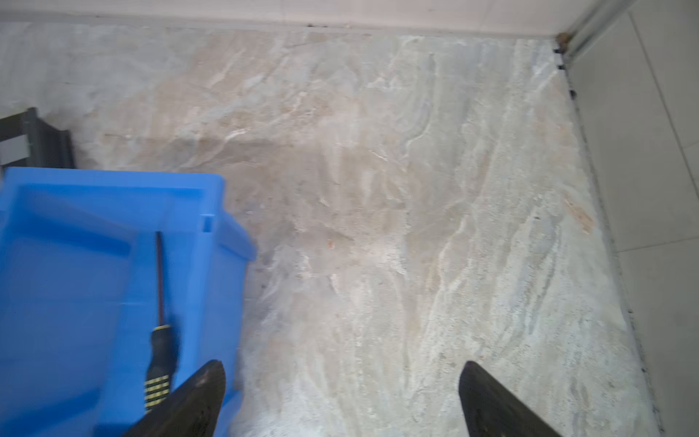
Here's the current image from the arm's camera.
Lateral offset, tool tip to the screwdriver @ x=160, y=302?
Answer: 18.6 cm left or so.
how far left or right do the fingers have to go to be in line with the bin @ x=75, y=265
Answer: My estimate is 22.9 cm left.
how far forward along the approach axis is the bin @ x=75, y=265 relative to the finger tips
Answer: About 12.0 cm along the axis.
